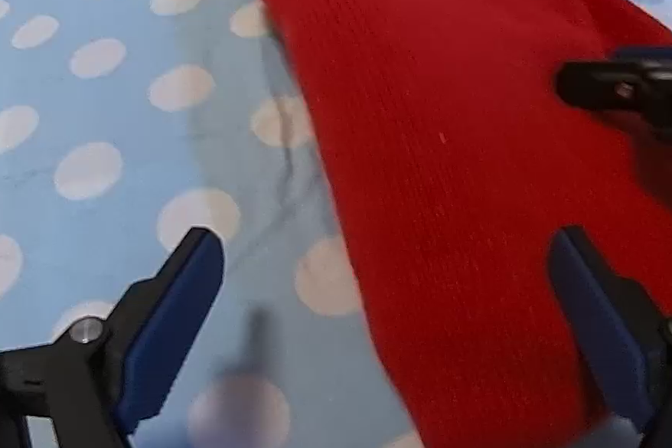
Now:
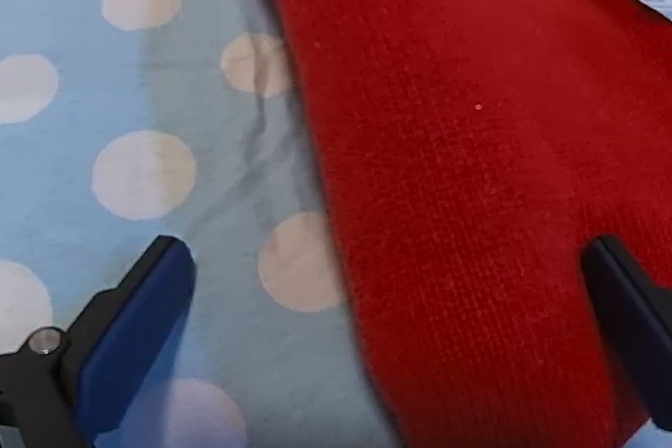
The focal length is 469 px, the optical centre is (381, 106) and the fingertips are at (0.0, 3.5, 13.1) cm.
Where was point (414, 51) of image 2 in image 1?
[391, 97]
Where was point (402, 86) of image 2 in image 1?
[381, 128]
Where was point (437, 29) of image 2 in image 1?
[412, 77]
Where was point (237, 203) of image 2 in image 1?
[274, 236]
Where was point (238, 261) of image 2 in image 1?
[278, 281]
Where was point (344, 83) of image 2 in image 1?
[338, 129]
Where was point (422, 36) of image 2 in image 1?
[399, 83]
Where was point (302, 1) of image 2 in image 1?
[305, 65]
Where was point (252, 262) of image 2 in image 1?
[289, 280]
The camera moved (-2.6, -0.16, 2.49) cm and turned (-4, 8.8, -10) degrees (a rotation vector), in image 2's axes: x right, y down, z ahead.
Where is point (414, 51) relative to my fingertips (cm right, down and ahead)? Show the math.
Match in image 1: (391, 97)
Lens distortion: small
Corrected for the turn = (391, 97) rotated by (4, -8.8, 10) degrees = (323, 60)
Parallax in x = 323 - 414 = -91 px
Pixels from centre = 323 - 381 = -58 px
Depth = (focal length * move right - pixels from centre * move ahead) / parallax = (469 * (-2.6) - (-58) * 2.49) / (-91) = (-1219.4 - (-144.42)) / (-91) = -1074.98 / (-91) = 11.8 cm
Right of the camera = (x - centre x) * depth / focal length = (414 - 381) * 11.8 / 469 = 0.8 cm
Down from the camera = (y - centre y) * depth / focal length = (51 - 106) * 11.8 / 469 = -1.4 cm
Offset = (right, down, depth) - fingertips = (0.8, -1.4, 11.8) - (0.0, 3.5, 13.1) = (0.8, -4.9, -1.3) cm
Would the fingertips close on that exact spot? no
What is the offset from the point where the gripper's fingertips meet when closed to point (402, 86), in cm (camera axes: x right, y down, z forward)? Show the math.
Match in image 1: (381, 128)
Lens distortion: small
Corrected for the turn = (381, 128) rotated by (4, -8.8, 10) degrees = (308, 89)
Parallax in x = 308 - 402 = -94 px
Pixels from centre = 308 - 381 = -73 px
Depth = (focal length * move right - pixels from centre * move ahead) / parallax = (469 * (-2.6) - (-73) * 2.49) / (-94) = (-1219.4 - (-181.77)) / (-94) = -1037.63 / (-94) = 11.0 cm
Right of the camera = (x - centre x) * depth / focal length = (402 - 381) * 11.0 / 469 = 0.5 cm
Down from the camera = (y - centre y) * depth / focal length = (86 - 106) * 11.0 / 469 = -0.5 cm
Offset = (right, down, depth) - fingertips = (0.5, -0.5, 11.0) - (0.0, 3.5, 13.1) = (0.5, -4.0, -2.1) cm
Would the fingertips close on that exact spot? no
